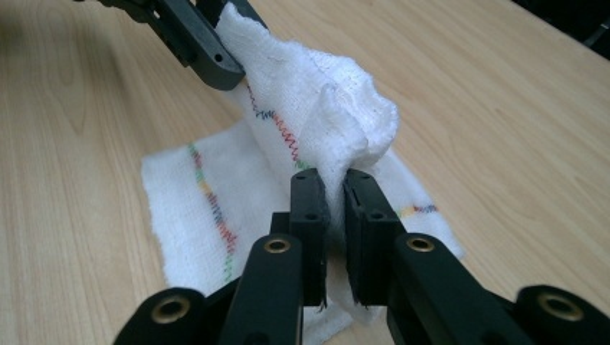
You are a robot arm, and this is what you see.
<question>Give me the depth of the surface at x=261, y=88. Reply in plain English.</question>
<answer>The surface at x=261, y=88 sits 4.5 in from the camera.</answer>
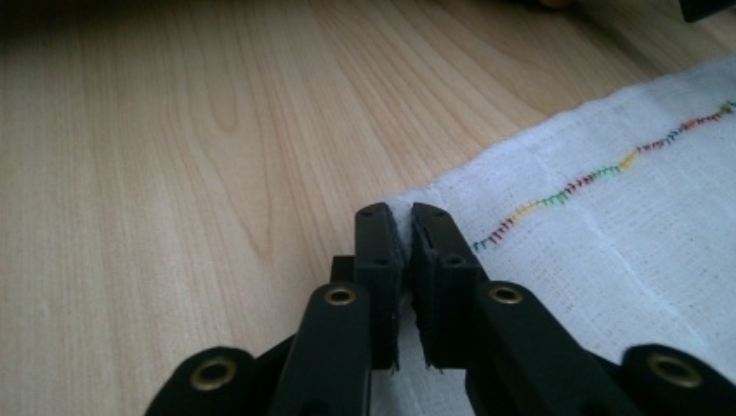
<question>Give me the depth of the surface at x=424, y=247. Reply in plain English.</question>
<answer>The surface at x=424, y=247 sits 3.2 in from the camera.</answer>
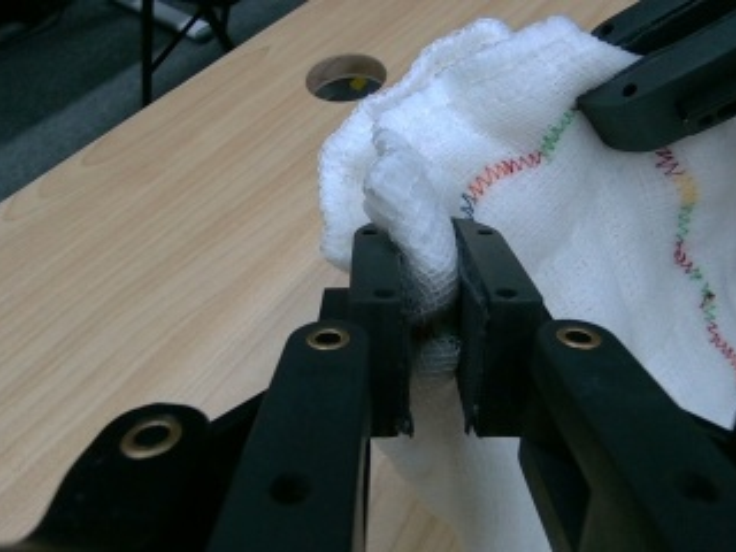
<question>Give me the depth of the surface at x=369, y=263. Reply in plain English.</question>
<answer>The surface at x=369, y=263 sits 3.3 in from the camera.</answer>
